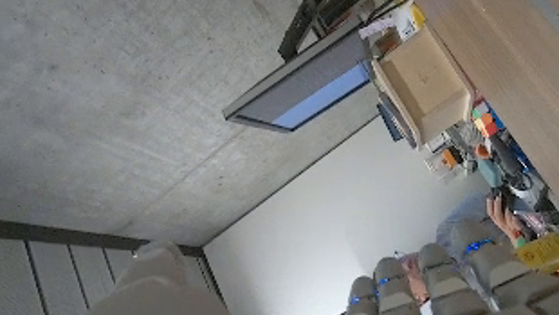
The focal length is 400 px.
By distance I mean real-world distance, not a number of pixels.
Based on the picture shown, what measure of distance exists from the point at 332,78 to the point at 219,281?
1.830m

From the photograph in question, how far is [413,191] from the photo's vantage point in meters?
2.252

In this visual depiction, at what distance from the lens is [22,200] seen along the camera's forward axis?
5.238 feet

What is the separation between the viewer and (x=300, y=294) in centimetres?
235.6

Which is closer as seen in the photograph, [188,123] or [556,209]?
[556,209]

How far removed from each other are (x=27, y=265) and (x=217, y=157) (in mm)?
926

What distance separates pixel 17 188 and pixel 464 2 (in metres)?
1.626

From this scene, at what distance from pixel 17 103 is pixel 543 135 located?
54.58 inches

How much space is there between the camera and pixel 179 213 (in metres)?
2.260

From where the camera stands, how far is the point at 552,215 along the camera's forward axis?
0.661 metres

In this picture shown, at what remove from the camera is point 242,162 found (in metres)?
2.184

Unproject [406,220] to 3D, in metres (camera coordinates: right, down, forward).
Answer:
(0.717, 0.336, 2.216)

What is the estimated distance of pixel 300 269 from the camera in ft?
7.888

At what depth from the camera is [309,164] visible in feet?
8.465

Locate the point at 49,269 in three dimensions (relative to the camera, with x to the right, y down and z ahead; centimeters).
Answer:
(-98.4, 44.6, 167.8)

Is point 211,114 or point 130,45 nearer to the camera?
point 130,45

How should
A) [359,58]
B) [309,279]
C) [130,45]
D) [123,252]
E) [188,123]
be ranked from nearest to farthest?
[359,58] < [130,45] < [188,123] < [123,252] < [309,279]

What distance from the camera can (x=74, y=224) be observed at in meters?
1.880

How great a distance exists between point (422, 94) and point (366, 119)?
179.2 centimetres

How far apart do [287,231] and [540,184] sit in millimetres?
1956

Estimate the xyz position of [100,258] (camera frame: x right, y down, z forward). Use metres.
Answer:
(-0.890, 0.468, 1.949)

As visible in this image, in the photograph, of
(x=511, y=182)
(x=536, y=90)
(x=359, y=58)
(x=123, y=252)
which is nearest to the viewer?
(x=536, y=90)

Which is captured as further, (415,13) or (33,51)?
(33,51)
